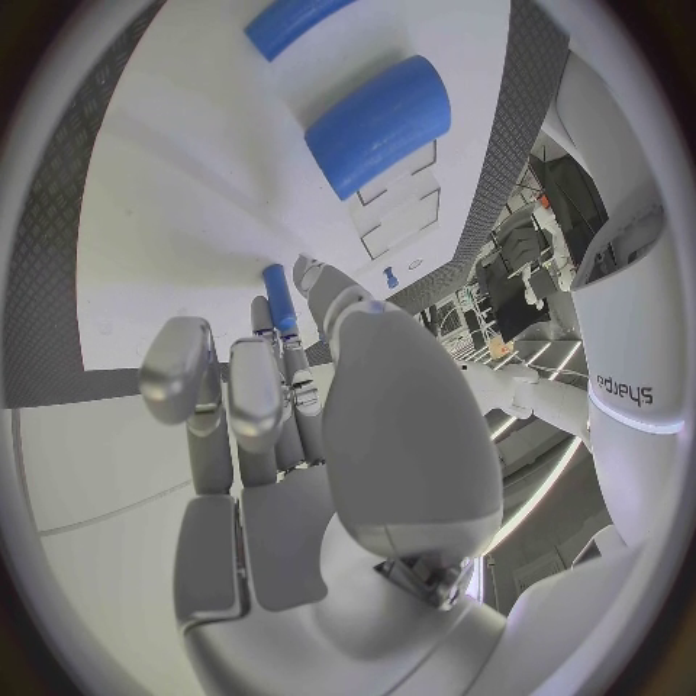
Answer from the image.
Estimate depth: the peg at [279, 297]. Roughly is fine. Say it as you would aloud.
thirteen centimetres
